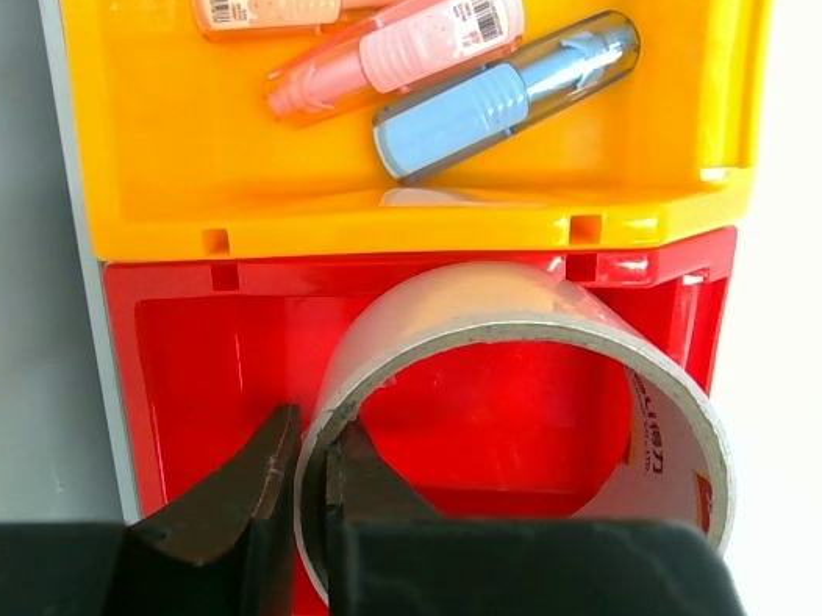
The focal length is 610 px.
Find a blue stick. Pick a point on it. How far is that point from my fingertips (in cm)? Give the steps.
Where the fingertips would meet: at (314, 419), depth ≈ 14.9 cm
Blue stick: at (507, 94), depth ≈ 18.9 cm
Forward = object depth − fingertip depth = 18.9 − 14.9 = 4.0 cm
Right of the fingertips ≈ 5.8 cm
Down from the fingertips ≈ -9.7 cm
Total distance = √(forward² + right² + down²) = √(4.0² + 5.8² + (-9.7)²) = 12.0 cm
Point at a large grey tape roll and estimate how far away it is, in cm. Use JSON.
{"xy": [671, 438], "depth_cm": 12.7}
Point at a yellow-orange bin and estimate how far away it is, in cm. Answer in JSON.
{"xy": [303, 188], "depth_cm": 21.8}
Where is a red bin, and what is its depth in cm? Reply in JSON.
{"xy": [194, 360], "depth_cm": 20.5}
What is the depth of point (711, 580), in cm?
3.2
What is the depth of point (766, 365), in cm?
22.3
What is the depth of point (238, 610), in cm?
6.2
